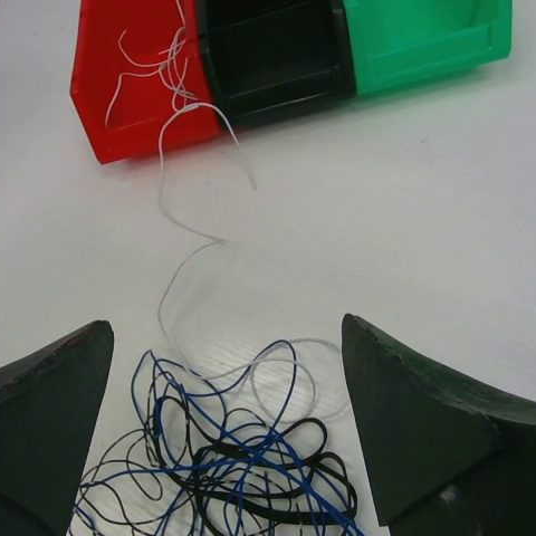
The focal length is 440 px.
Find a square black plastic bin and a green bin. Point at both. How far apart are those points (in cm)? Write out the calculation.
Square black plastic bin: pixel (277, 60), depth ~ 44.2 cm
Green bin: pixel (389, 25), depth ~ 41.9 cm
Gap across the image ~ 10.8 cm
Depth gap = 44.2 - 41.9 = 2.3 cm
Total distance = sqrt(gap across the image**2 + depth gap**2) = sqrt(10.8**2 + 2.3**2) = 11.0 cm
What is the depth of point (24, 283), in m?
0.41
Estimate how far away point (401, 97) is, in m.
0.39
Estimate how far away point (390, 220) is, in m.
0.34
